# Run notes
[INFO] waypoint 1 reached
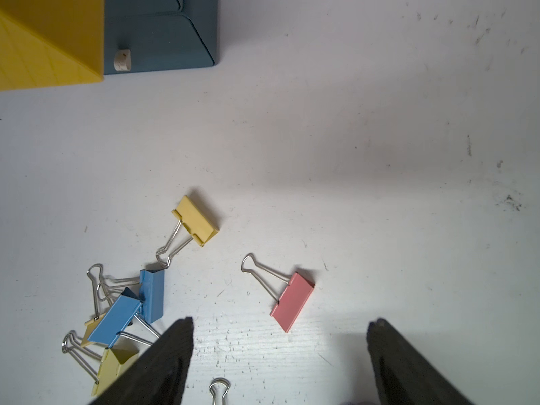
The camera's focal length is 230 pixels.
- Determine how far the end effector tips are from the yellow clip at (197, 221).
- 18.3cm
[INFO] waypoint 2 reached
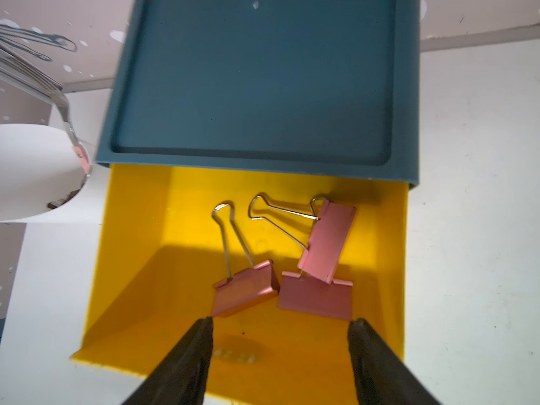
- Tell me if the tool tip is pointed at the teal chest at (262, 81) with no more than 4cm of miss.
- no
